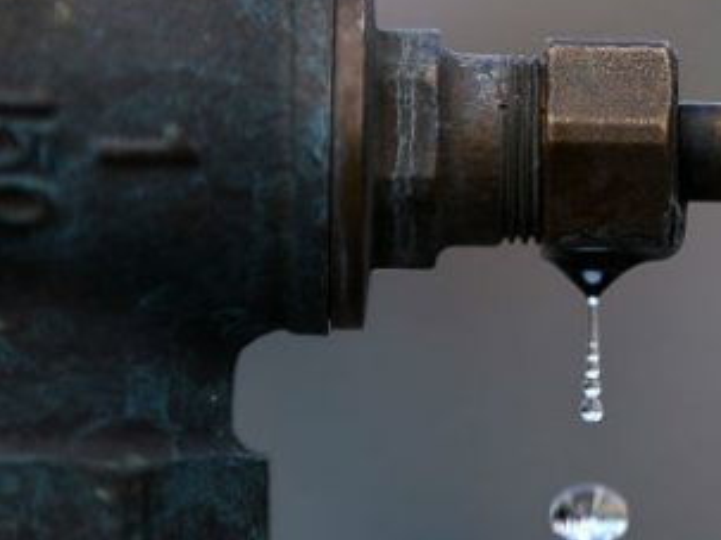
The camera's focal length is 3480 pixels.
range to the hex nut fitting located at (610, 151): 34.8 cm
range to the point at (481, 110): 34.8 cm
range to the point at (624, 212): 35.0 cm
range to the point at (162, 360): 33.8 cm
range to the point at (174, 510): 33.3 cm
